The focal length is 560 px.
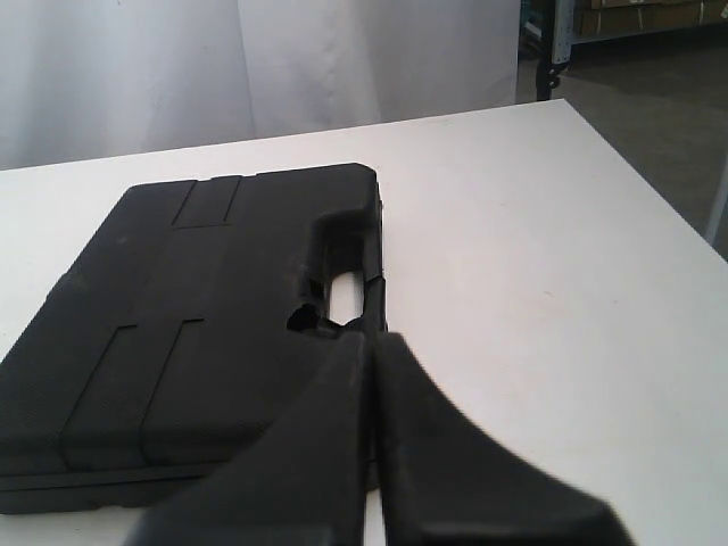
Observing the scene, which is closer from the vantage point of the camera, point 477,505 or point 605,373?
point 477,505

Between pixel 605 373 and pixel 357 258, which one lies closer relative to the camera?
pixel 605 373

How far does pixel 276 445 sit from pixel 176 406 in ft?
0.748

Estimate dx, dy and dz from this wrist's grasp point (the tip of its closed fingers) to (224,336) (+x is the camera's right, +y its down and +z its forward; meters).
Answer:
(-0.080, 0.017, 0.198)

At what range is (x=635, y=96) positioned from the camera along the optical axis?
234.9 cm

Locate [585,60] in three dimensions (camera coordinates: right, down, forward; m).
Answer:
(1.090, -0.908, 2.767)

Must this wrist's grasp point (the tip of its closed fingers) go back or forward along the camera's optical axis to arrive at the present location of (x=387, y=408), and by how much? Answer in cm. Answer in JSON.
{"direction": "back", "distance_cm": 3.5}

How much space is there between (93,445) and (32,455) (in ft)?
0.111

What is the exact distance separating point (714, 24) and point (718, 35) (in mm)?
63

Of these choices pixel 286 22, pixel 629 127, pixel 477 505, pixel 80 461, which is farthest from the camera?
pixel 629 127

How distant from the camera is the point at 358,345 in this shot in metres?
0.109

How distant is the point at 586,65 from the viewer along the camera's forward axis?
8.924 feet

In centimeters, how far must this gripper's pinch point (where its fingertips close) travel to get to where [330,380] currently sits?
2.9

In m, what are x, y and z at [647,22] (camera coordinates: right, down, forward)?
(1.333, -1.048, 2.646)

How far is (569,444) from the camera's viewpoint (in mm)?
311

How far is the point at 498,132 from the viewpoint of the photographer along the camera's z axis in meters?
0.661

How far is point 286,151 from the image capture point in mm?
672

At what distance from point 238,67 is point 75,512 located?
0.610 metres

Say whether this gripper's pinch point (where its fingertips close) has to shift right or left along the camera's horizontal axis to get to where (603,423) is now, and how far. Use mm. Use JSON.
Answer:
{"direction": "right", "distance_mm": 135}

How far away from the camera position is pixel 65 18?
72.2 centimetres

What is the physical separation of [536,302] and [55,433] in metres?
0.311

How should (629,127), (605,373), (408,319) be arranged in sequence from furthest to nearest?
(629,127), (408,319), (605,373)

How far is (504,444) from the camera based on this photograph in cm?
31.5

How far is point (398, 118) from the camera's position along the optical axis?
85.9cm

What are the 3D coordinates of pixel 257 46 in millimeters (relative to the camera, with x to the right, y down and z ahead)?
(-142, -271, 762)

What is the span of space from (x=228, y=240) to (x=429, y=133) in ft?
1.153
